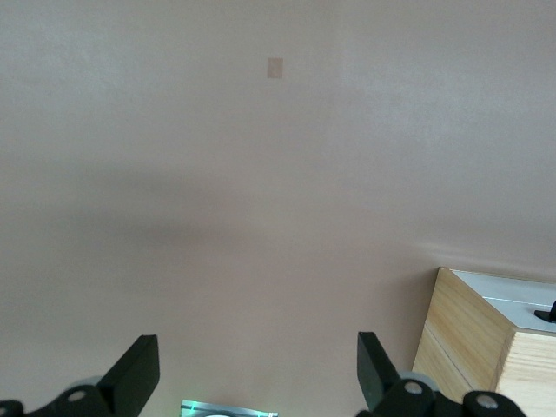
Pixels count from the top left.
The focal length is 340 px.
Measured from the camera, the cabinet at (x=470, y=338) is 48 centimetres away.
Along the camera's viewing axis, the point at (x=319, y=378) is 66 centimetres out.
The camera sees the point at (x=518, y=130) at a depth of 54 centimetres.
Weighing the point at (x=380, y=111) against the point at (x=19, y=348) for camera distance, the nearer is the point at (x=380, y=111).
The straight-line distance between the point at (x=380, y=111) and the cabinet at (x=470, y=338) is 37 centimetres.
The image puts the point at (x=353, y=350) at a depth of 64 centimetres.
